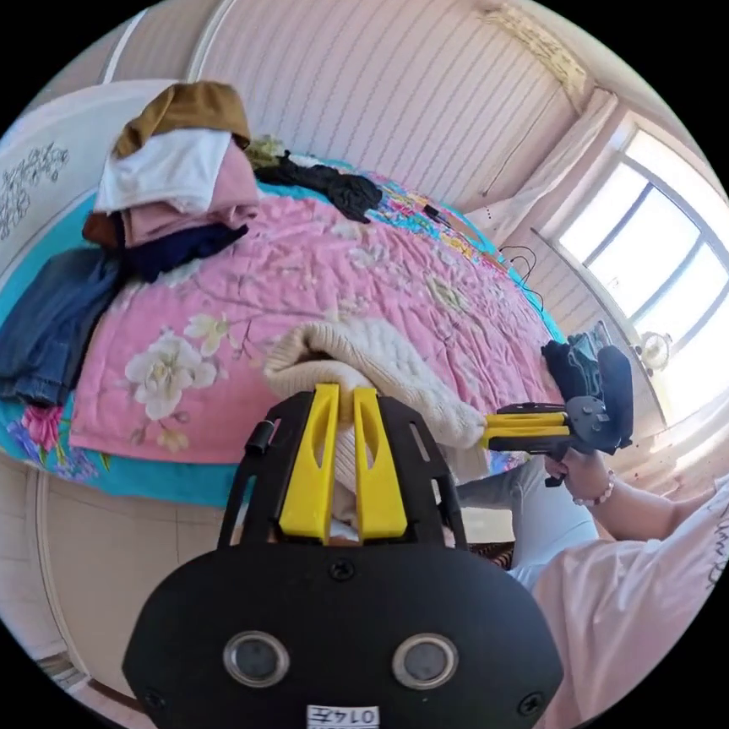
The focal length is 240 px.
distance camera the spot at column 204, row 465 About 26.2 cm.
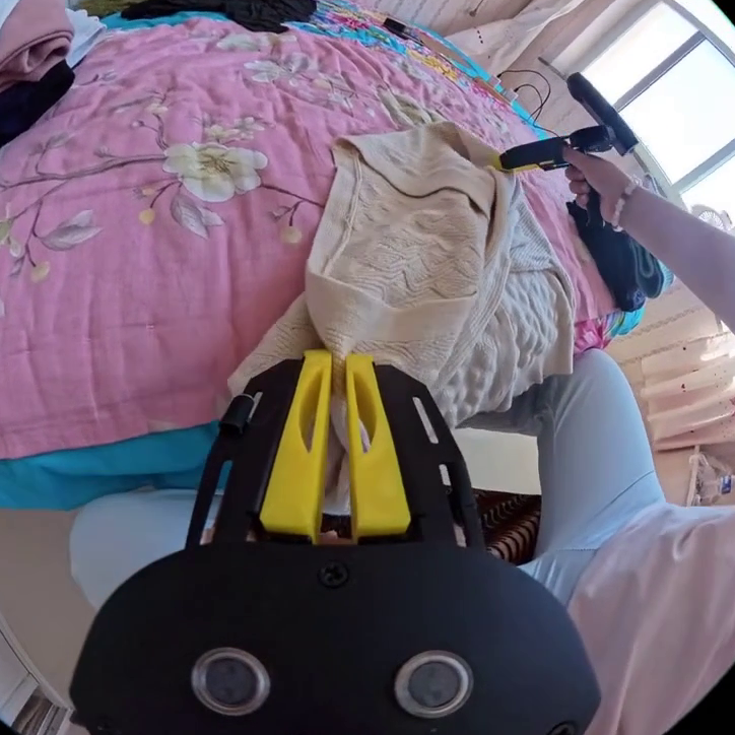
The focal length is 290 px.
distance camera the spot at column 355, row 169 About 26.7 cm.
